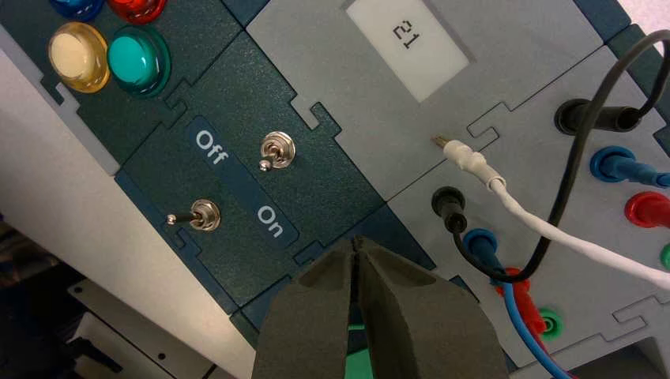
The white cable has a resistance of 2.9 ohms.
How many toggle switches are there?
There are two toggle switches.
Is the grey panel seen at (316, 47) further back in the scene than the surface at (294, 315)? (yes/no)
Yes
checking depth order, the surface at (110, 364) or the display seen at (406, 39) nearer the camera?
The display seen at (406, 39)
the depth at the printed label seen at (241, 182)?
About 6.5 inches
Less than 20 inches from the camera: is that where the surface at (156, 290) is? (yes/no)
Yes
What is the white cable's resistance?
2.9 ohms
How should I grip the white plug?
By its insulated sleeve, not the metal tip
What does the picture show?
A gripper is over a dark green and grey control panel with toggle switches, coloured buttons, a small display and plugged-in cables.
